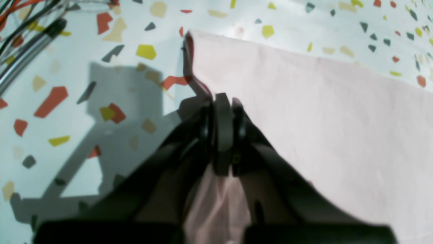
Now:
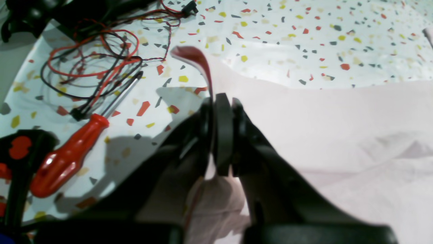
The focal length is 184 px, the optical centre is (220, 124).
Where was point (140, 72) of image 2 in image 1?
[60, 22]
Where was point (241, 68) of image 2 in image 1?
[257, 51]
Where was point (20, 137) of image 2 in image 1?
out of view
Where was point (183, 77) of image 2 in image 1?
[147, 48]
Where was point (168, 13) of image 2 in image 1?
out of view
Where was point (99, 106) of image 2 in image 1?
out of view
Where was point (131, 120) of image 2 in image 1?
[22, 124]
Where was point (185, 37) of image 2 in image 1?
out of view
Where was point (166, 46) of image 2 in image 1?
out of view
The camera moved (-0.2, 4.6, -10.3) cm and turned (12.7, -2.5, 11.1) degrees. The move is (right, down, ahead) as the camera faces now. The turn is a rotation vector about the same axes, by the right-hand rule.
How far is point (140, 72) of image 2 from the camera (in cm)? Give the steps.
Same point in image 1: (60, 22)
Lens distortion: small
With the camera's turn undone = (60, 22) rotated by (-12.7, 2.5, -11.1) degrees = (73, 100)
Shift in x = 73 - 140 = -67 px
Pixels from centre = 73 - 220 = -147 px
Depth = (focal length * move right - pixels from centre * move ahead) / shift = (184 * (-0.2) - (-147) * (-10.3)) / (-67) = (-36.8 - 1514.1) / (-67) = -1550.9 / (-67) = 23.1 cm
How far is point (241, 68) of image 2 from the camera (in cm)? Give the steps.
Same point in image 1: (257, 51)
Lens distortion: small
With the camera's turn undone = (257, 51) rotated by (-12.7, 2.5, -11.1) degrees = (253, 88)
Shift in y = 88 - 68 = 20 px
Pixels from centre = 88 - 124 = -36 px
Depth = (focal length * move down - pixels from centre * move ahead) / shift = (184 * 4.6 - (-36) * (-10.3)) / 20 = (846.4 - 370.8) / 20 = 475.6 / 20 = 23.8 cm
